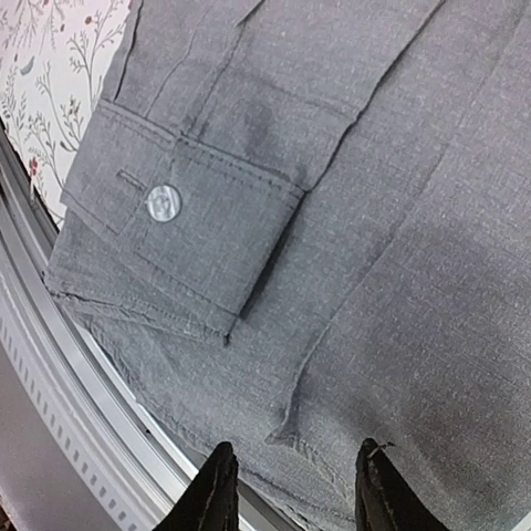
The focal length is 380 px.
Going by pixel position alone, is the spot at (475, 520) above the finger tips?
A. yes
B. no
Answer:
B. no
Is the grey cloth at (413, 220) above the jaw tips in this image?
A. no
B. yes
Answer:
B. yes
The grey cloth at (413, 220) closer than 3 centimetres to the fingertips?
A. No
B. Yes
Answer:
A. No
